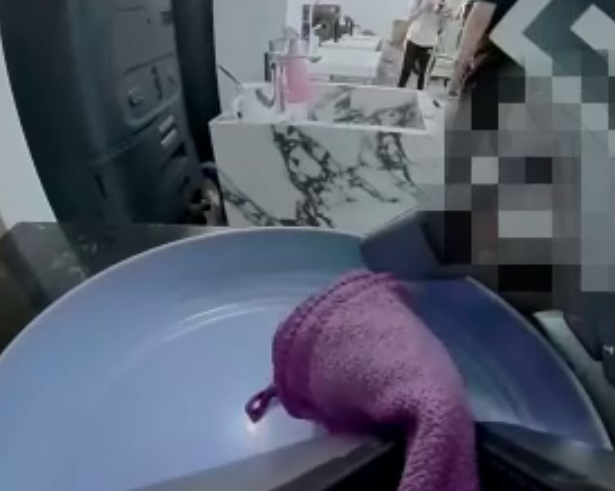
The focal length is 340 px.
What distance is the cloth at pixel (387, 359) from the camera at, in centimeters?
9.8 cm

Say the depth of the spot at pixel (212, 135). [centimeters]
70.3 cm

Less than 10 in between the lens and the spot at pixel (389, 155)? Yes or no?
no

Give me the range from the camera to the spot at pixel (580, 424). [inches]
3.7 in

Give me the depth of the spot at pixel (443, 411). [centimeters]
8.0 cm

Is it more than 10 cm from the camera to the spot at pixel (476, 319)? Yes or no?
yes

